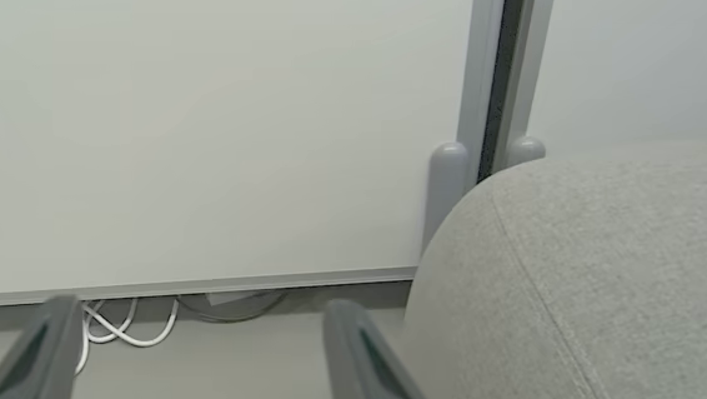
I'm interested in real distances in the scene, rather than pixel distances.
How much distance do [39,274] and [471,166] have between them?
53.8 centimetres

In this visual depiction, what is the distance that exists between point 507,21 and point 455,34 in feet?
0.18

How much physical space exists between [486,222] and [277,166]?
1.108ft

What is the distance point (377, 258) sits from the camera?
0.78m

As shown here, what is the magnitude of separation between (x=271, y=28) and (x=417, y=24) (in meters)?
0.14

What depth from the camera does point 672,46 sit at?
70.7 cm

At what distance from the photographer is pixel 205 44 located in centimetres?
62.1

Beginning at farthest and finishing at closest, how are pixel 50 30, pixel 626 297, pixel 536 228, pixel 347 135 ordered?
1. pixel 347 135
2. pixel 50 30
3. pixel 536 228
4. pixel 626 297

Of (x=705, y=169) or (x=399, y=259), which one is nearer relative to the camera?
(x=705, y=169)

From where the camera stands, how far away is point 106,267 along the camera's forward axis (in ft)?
2.37

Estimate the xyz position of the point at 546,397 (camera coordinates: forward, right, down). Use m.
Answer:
(0.280, 0.083, 0.086)

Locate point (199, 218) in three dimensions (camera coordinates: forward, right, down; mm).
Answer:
(710, -182, 20)

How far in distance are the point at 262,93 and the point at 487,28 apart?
22.8cm

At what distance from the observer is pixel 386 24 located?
25.40 inches

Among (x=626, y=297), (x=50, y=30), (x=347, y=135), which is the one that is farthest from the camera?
(x=347, y=135)

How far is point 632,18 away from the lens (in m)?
0.69

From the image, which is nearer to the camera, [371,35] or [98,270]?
[371,35]

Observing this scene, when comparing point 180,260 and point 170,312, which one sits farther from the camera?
point 170,312

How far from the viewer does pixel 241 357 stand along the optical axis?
74.5cm

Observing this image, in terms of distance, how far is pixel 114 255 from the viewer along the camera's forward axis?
0.71 m

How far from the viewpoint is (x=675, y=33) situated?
699 mm

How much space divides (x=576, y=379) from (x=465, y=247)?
138 millimetres

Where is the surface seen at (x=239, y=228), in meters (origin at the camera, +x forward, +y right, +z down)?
(0.726, -0.136, 0.033)
